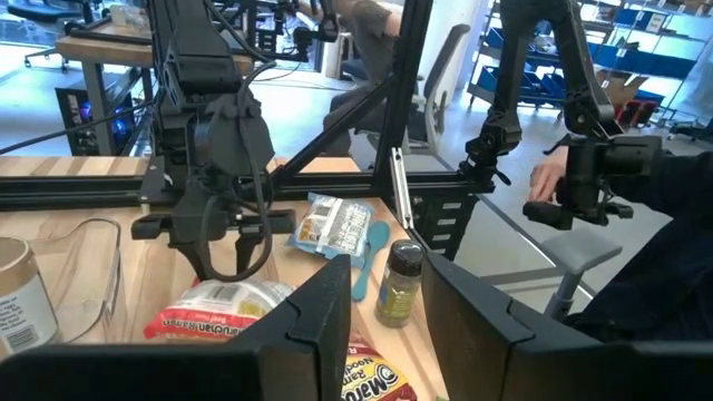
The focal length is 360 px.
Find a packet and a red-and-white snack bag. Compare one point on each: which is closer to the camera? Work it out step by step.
Packet: pixel (330, 233), depth: about 53.2 cm
Red-and-white snack bag: pixel (216, 310), depth: about 34.8 cm
Comparison: 34.8 < 53.2
Answer: red-and-white snack bag
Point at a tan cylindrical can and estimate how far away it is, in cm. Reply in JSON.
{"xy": [28, 319], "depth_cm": 31.6}
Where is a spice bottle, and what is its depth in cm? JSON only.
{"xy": [399, 282], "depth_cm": 41.0}
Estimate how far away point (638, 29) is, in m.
4.50
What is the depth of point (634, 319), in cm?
65.4
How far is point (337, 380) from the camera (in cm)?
7.8
